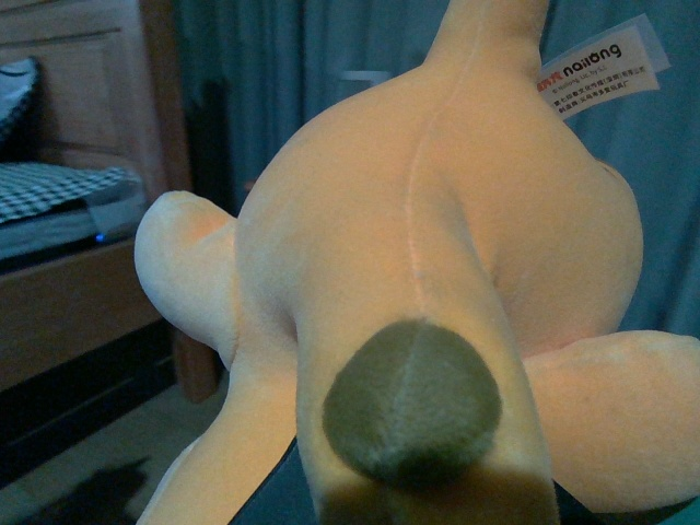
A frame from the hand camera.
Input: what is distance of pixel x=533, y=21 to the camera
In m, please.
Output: approx. 0.144m
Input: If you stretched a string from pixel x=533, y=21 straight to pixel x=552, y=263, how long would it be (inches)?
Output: approx. 3.6in
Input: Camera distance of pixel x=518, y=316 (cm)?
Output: approx. 10.3cm
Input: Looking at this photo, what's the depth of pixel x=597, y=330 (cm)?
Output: approx. 11.3cm
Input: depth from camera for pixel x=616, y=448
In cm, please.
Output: approx. 9.5cm
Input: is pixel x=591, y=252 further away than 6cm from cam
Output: yes
